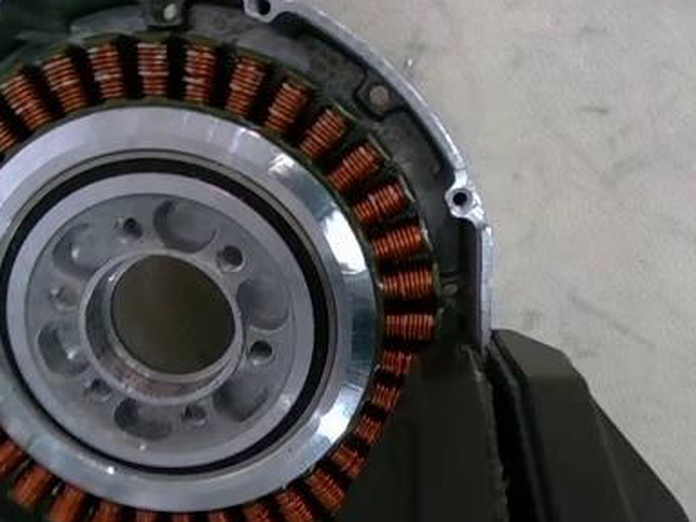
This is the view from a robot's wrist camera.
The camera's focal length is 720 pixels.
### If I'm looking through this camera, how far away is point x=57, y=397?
It's about 0.109 m away.

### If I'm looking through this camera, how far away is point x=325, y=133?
It's about 0.099 m away.

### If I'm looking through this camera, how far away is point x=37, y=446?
It's about 0.110 m away.

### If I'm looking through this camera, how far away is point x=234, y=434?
It's about 0.107 m away.

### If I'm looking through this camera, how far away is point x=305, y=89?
It's about 0.097 m away.

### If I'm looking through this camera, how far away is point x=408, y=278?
It's about 0.101 m away.

